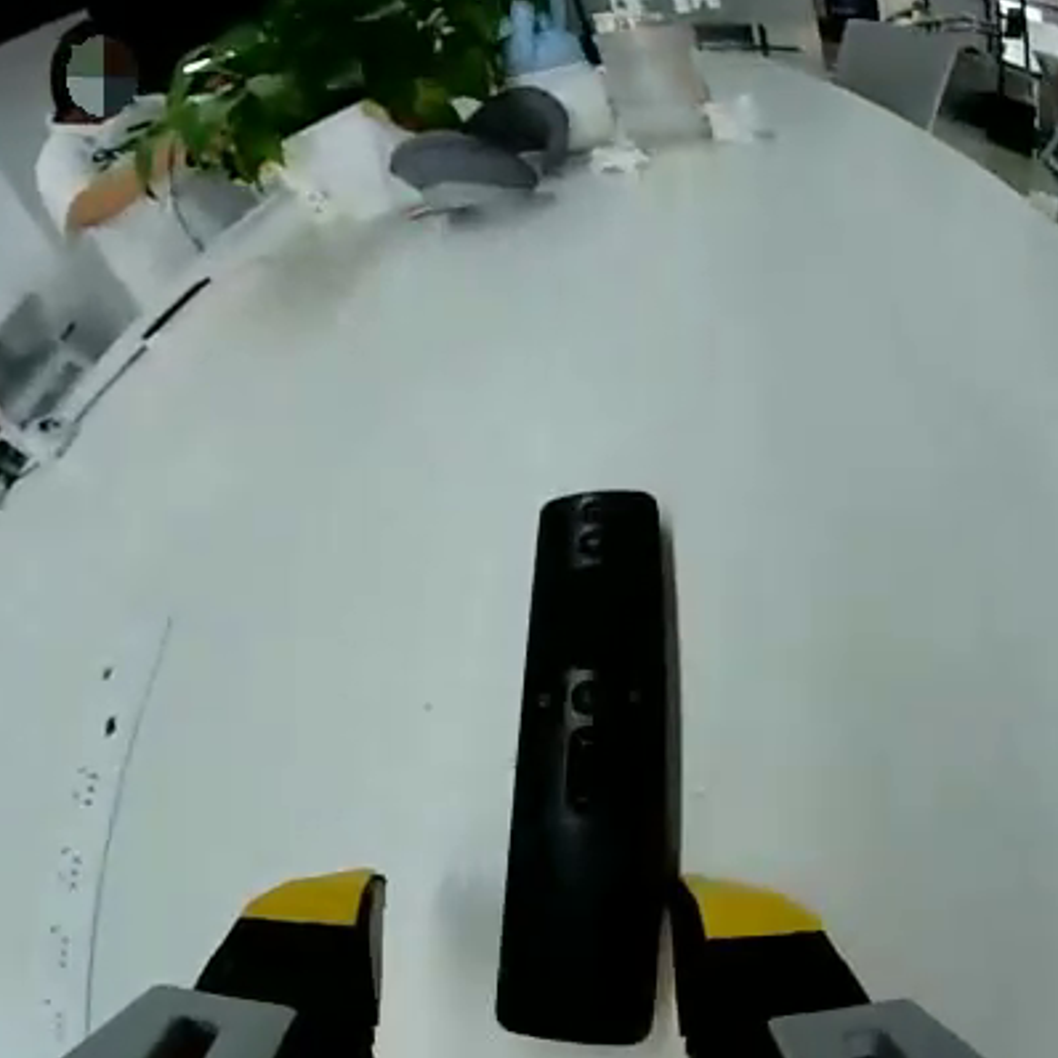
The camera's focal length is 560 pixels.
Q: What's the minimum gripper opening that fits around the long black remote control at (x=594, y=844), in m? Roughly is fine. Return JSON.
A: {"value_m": 0.04}
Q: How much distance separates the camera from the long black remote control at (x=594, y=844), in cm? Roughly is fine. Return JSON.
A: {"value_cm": 12}
